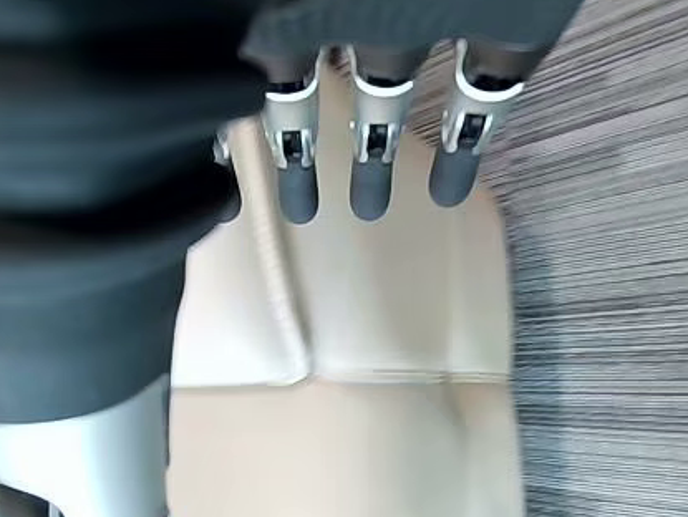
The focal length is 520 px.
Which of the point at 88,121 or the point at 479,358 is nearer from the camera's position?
the point at 88,121

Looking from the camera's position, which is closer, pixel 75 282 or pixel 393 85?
pixel 75 282

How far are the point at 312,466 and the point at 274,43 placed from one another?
1.146 feet

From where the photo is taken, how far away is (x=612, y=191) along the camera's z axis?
0.669 m

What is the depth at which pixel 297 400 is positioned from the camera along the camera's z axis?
1.285 ft

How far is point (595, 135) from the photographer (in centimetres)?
69.0

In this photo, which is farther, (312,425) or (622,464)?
(622,464)

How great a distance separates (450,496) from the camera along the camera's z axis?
436mm

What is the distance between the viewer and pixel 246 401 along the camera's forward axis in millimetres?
409

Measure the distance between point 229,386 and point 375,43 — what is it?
373 millimetres

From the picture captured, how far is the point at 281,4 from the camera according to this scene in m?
0.069

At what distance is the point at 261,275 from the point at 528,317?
0.445m

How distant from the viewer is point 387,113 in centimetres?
15.5

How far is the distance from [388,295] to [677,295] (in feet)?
1.219

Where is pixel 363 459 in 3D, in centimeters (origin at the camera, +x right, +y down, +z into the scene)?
(1.5, 15.0, 38.2)

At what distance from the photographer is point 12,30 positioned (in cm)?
4.0

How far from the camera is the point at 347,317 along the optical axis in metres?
0.393

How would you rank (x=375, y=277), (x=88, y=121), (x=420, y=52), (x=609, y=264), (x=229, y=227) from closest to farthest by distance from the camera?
(x=88, y=121) < (x=420, y=52) < (x=229, y=227) < (x=375, y=277) < (x=609, y=264)

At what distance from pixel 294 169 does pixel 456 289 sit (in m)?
0.380

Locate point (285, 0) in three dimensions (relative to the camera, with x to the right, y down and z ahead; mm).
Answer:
(-7, -31, 68)

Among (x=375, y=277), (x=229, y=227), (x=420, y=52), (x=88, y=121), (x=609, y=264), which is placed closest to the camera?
(x=88, y=121)

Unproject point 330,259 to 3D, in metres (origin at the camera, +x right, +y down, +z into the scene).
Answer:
(-0.010, 0.001, 0.385)

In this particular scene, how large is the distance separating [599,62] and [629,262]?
244mm
